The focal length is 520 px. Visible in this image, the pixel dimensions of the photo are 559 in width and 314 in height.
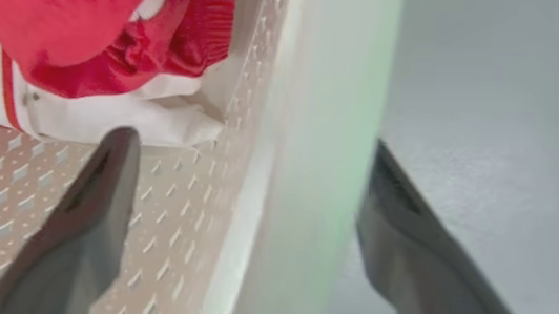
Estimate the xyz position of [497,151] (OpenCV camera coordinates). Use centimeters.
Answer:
(9.7, -0.3, 24.3)

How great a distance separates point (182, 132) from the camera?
20.1 centimetres

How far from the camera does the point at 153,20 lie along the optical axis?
0.524 feet

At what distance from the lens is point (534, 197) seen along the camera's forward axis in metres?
0.25

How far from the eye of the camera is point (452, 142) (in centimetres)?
24.3

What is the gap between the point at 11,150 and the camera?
230 mm

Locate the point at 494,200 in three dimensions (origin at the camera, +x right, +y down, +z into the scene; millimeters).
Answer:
(99, 19, 254)

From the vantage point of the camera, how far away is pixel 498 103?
234 mm

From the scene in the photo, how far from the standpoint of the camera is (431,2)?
0.22 meters

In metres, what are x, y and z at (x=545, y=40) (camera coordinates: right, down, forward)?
(0.110, -0.049, 0.222)

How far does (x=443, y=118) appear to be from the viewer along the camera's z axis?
0.781 feet

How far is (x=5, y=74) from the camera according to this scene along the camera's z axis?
7.17 inches
